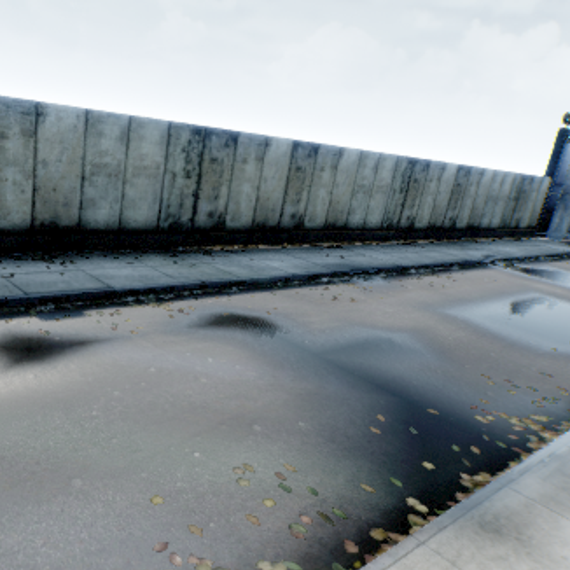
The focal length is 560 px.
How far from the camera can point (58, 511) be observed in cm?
494

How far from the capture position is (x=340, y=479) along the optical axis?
6.58 metres

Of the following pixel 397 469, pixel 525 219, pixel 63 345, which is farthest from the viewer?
pixel 525 219

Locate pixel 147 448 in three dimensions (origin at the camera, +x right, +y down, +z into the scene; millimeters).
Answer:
(-1624, 1910, 6286)

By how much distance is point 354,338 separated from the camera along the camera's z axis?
11.7 meters

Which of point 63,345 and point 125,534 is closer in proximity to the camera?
point 125,534

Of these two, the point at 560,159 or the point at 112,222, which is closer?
the point at 112,222

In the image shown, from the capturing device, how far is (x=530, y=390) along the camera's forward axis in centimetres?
1078

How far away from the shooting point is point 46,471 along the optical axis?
5.45 m

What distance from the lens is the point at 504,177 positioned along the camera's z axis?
30254 millimetres

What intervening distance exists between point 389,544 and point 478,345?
26.2ft

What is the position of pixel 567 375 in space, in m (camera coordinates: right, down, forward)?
(5.46, 1.82, 12.08)

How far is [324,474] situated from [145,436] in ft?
7.08

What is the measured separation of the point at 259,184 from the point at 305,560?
13.7 metres

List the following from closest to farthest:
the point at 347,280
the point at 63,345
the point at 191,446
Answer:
the point at 191,446 → the point at 63,345 → the point at 347,280

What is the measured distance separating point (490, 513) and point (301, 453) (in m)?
2.10

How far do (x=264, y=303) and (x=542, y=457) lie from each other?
261 inches

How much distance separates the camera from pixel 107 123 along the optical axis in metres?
13.2

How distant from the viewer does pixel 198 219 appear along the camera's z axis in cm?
1617

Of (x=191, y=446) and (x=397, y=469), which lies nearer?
(x=191, y=446)

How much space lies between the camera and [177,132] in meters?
14.7

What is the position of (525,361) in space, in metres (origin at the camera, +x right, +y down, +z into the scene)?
(4.83, 1.60, 12.45)

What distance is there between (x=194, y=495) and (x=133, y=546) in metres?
0.99
